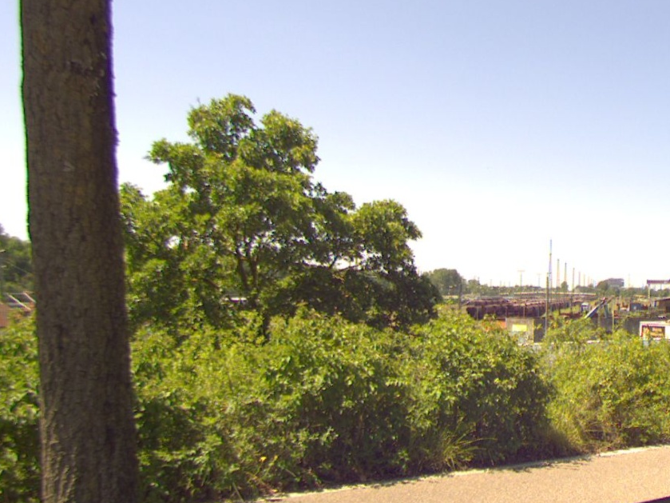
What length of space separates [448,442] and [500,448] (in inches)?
23.1

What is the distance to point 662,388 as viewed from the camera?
9.20 m

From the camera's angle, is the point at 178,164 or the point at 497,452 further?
the point at 178,164

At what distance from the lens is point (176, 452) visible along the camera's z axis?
5.81 metres

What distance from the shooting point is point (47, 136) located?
254 centimetres

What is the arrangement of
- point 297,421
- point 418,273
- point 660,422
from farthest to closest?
1. point 418,273
2. point 660,422
3. point 297,421

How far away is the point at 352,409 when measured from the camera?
21.5 ft

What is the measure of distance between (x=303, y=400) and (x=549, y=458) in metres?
2.55

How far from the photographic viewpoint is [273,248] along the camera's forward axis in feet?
39.9

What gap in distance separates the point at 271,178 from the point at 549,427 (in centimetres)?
569

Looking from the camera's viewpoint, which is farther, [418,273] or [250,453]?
[418,273]

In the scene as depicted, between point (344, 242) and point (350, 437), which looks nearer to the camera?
point (350, 437)

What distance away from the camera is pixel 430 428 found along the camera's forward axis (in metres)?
7.08

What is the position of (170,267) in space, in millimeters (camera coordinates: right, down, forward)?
(-2257, 251, 11984)

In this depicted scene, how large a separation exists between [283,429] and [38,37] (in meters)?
4.41

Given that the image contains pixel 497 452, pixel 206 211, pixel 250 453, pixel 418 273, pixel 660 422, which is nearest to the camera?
pixel 250 453

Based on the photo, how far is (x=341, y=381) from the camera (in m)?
6.66

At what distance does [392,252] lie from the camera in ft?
44.2

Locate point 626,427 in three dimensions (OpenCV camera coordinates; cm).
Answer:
(323, 187, 834)

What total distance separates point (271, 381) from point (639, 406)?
4864 mm

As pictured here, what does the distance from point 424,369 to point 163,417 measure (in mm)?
2413

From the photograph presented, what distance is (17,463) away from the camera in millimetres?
5503

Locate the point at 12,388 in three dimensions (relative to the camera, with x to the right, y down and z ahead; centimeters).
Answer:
(-209, 89, 573)
